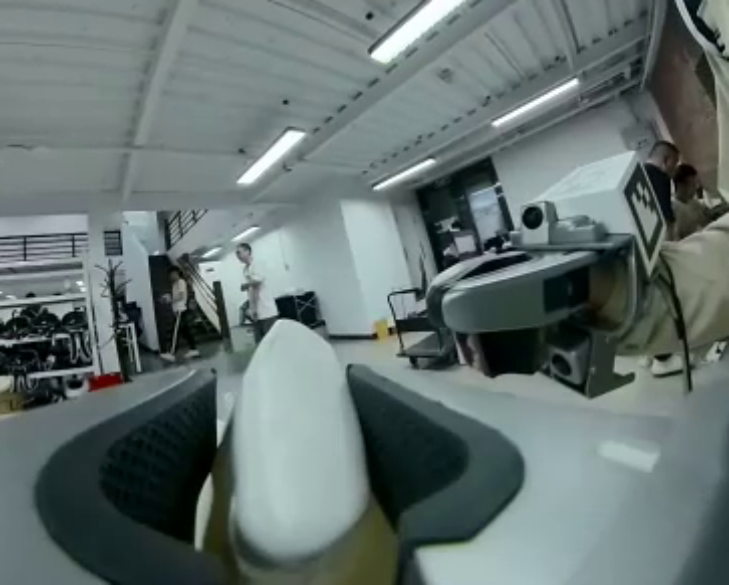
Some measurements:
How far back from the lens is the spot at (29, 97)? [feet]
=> 3.2 ft
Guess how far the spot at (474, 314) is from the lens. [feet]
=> 0.5 ft
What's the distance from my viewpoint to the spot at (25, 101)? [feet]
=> 3.2 ft
